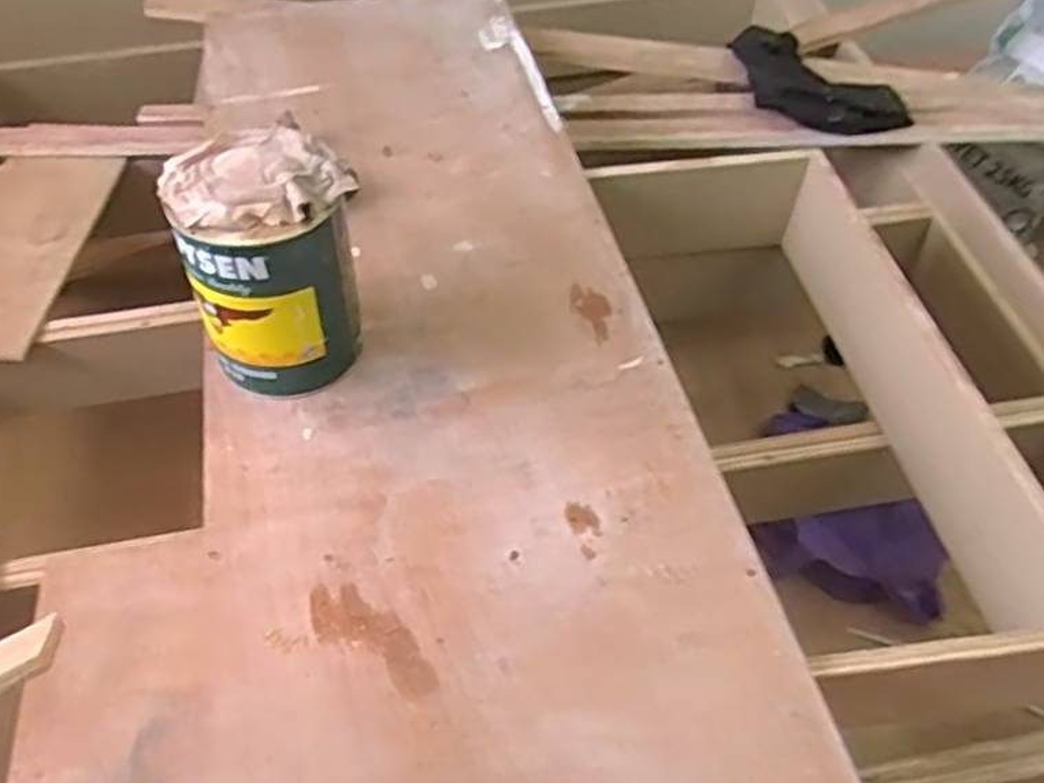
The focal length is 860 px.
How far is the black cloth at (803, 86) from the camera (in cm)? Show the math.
Edge pixels: (738, 34), (911, 126)
True size ≈ 31.7 cm
Apparent size = √((911 - 738)² + (126 - 34)²) = 196 px
Depth = focal length · true size / apparent size = 860 · 31.7 / 196 = 139.1 cm
